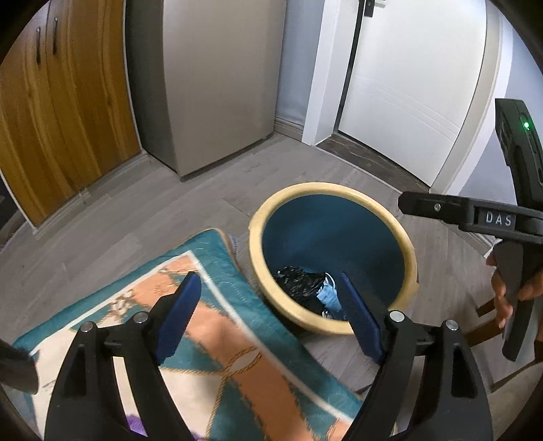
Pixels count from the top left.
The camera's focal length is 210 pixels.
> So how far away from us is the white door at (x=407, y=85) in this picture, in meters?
0.731 metres.
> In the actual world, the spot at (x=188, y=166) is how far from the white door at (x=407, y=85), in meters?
1.140 metres.
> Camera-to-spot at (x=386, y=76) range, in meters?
0.789 metres.
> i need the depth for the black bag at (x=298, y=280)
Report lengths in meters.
0.413 metres.
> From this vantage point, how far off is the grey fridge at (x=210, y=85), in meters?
0.572 metres.
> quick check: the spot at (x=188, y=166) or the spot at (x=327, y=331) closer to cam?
The spot at (x=327, y=331).
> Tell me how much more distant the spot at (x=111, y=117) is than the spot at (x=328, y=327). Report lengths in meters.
0.335 metres.
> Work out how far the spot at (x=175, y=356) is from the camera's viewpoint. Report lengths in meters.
0.187 metres.
